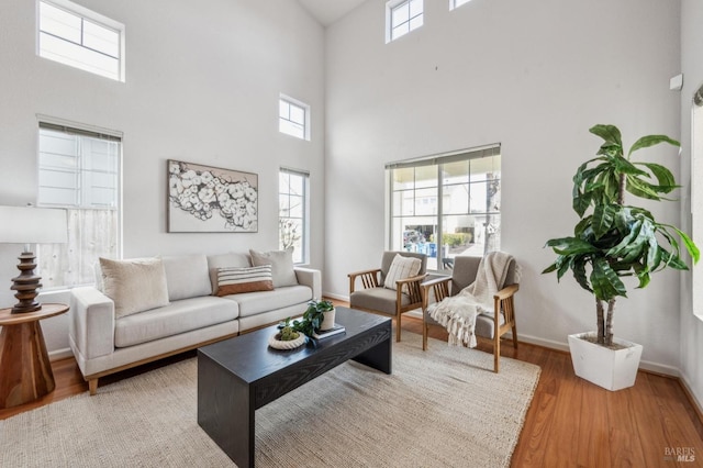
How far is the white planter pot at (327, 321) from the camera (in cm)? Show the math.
Edges: (334, 309), (319, 330)
Physical size ~ 17.7 cm
Size in the image = sqrt((334 - 319)**2 + (330 - 309)**2) = 26 px
Focal length ~ 300 px
Depth = focal length * physical size / size in the image = 300 * 17.7 / 26 = 204.2 cm
